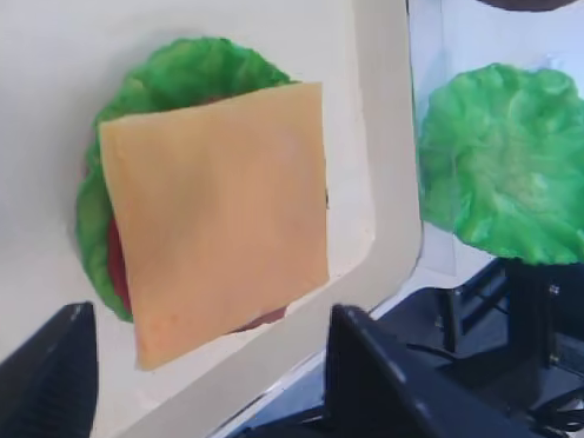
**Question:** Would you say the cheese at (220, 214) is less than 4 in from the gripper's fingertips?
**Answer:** Yep.

